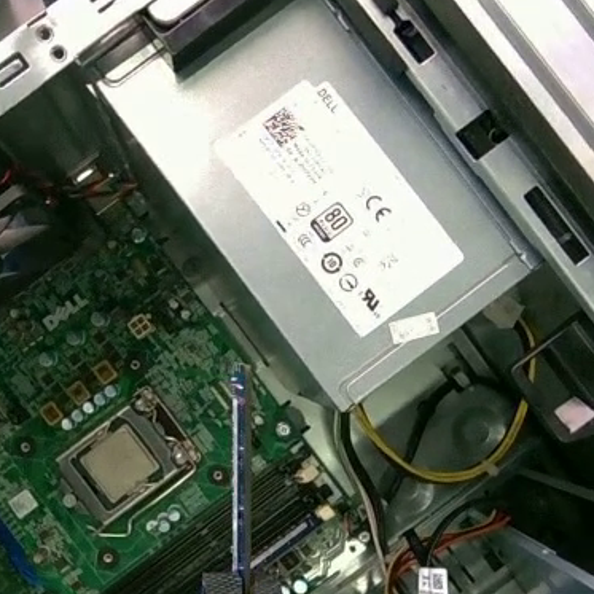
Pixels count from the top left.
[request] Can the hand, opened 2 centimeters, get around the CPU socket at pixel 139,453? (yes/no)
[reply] no
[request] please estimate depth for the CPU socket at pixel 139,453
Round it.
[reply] Approximately 34 centimeters.
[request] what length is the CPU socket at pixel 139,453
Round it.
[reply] 7 centimeters or so.
